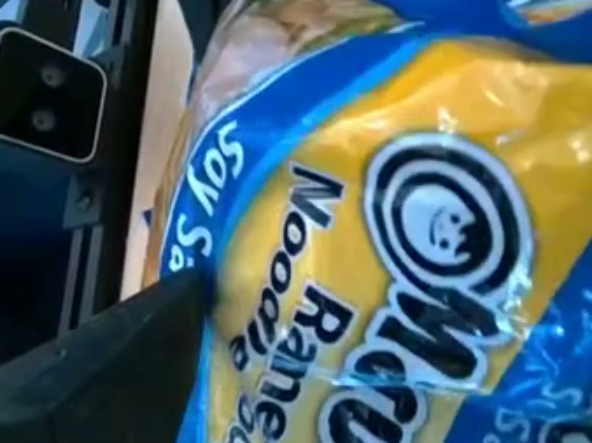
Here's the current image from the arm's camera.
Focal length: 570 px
Q: Relative to the gripper's current aim, how far over and up or down is the blue-and-yellow soy sauce packet seen at [456, 233] in centimetres?
A: 0.6 cm to the right, then 2.6 cm up.
Q: distance from camera to the blue-and-yellow soy sauce packet seen at [456, 233] in centimetres?
A: ~7.3 cm.
